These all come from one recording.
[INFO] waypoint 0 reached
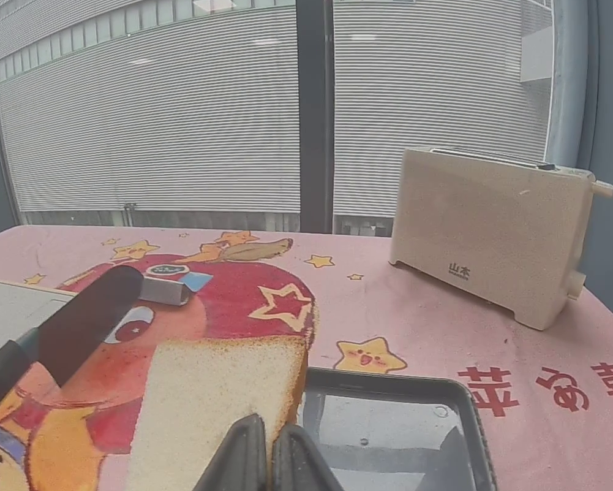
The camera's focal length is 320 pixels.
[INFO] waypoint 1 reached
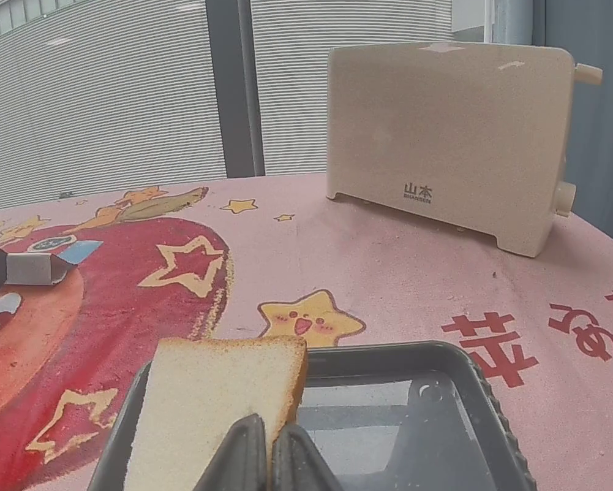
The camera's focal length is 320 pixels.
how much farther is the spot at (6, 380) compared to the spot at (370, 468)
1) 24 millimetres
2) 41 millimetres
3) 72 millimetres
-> 1
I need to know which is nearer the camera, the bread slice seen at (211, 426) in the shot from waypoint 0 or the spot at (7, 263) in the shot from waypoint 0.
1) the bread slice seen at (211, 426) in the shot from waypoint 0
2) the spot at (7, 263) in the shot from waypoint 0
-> 1
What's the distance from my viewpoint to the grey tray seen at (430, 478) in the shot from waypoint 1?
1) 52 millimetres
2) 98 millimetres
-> 2
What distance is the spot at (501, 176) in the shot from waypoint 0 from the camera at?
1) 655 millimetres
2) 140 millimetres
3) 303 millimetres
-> 3
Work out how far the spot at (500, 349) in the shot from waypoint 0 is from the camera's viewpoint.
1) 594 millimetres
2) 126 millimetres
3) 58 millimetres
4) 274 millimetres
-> 4
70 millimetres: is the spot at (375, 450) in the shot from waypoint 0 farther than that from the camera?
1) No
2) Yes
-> 2
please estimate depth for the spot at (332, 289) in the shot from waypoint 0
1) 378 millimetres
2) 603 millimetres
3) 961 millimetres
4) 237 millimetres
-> 1
